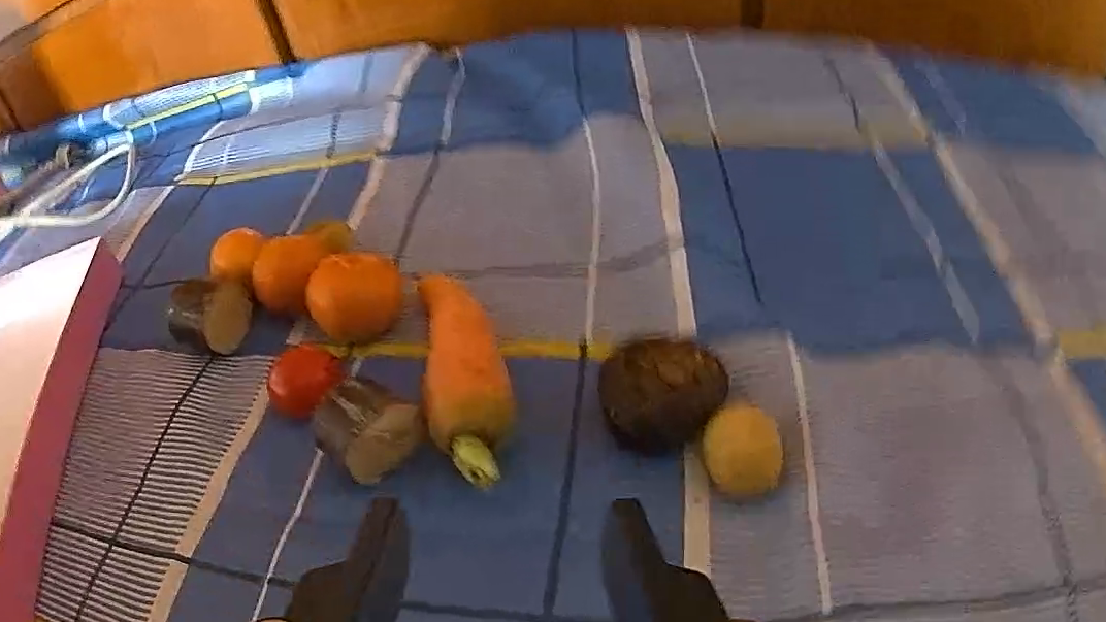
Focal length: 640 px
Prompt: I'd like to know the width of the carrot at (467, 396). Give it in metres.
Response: 0.029 metres

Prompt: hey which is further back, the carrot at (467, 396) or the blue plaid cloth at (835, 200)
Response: the blue plaid cloth

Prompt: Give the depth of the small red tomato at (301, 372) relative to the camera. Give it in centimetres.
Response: 23.6 centimetres

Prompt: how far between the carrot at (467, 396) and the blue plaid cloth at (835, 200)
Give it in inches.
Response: 8.3 inches

